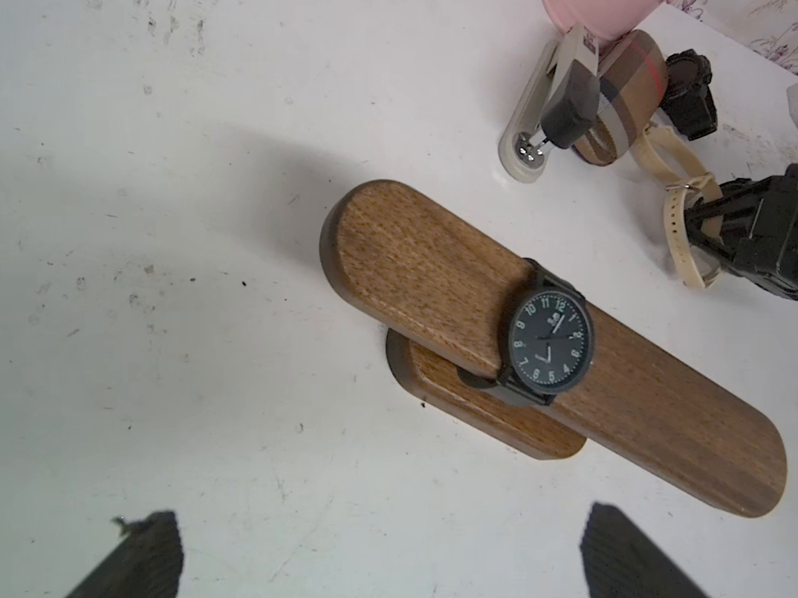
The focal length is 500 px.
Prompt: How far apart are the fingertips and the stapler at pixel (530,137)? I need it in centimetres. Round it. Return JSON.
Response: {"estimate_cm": 31}

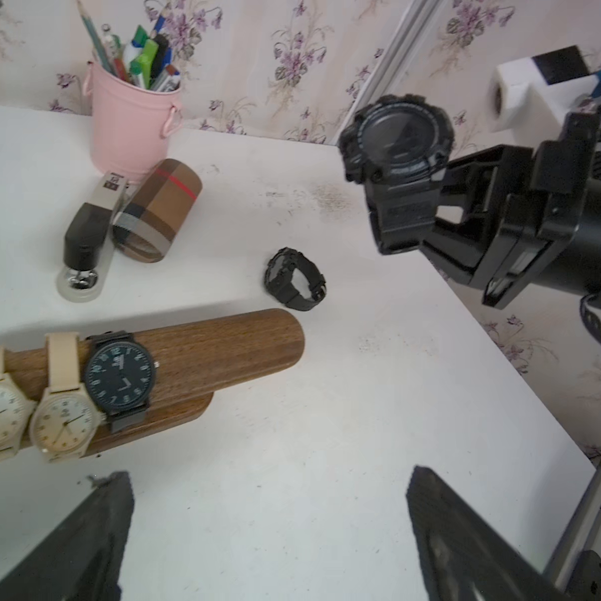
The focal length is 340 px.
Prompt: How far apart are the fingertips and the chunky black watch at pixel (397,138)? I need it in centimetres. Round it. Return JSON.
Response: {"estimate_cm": 15}

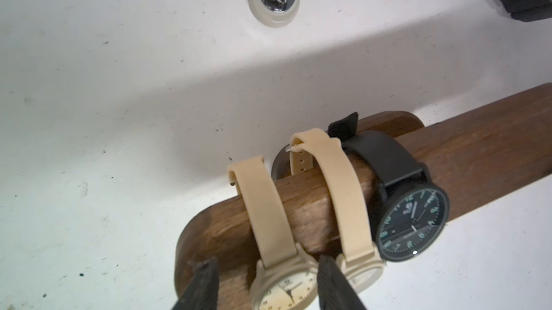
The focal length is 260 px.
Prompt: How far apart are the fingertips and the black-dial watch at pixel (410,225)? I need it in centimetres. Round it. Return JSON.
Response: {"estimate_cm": 7}

